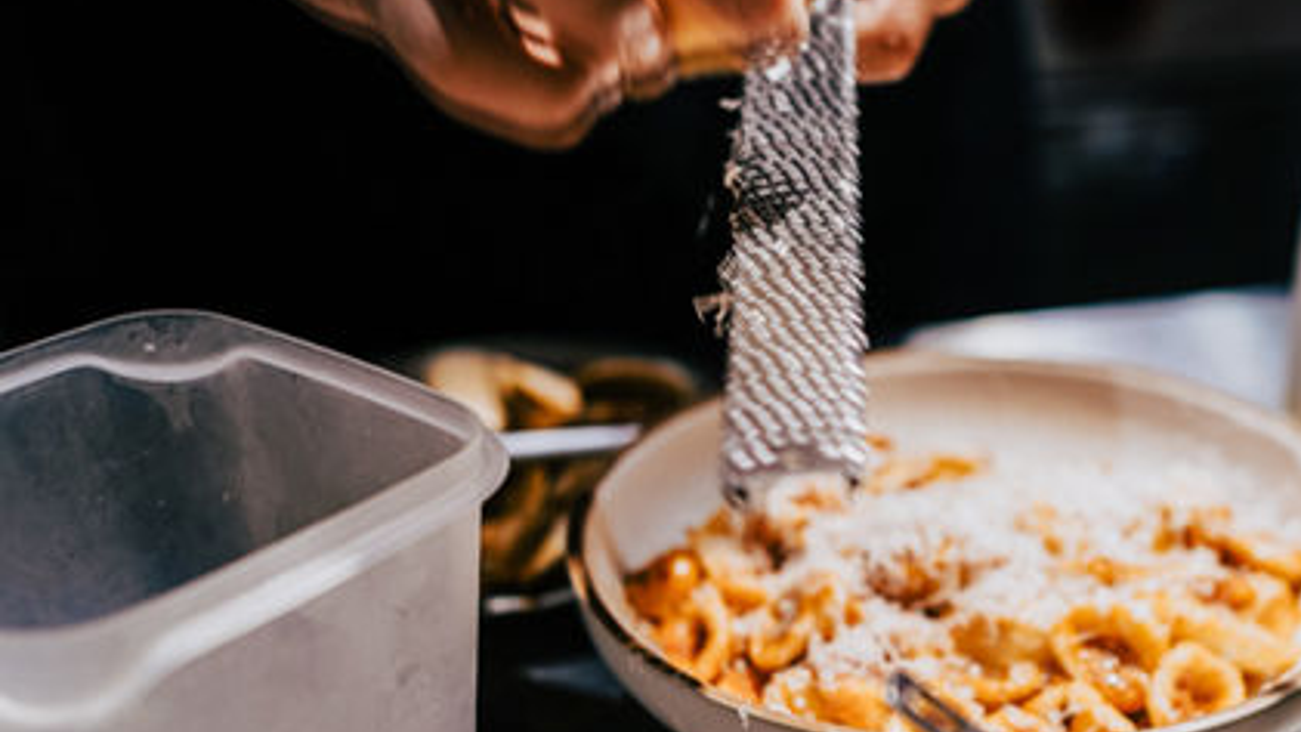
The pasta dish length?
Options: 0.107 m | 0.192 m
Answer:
0.192 m
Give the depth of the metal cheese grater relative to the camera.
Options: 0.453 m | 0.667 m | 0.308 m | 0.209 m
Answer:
0.667 m
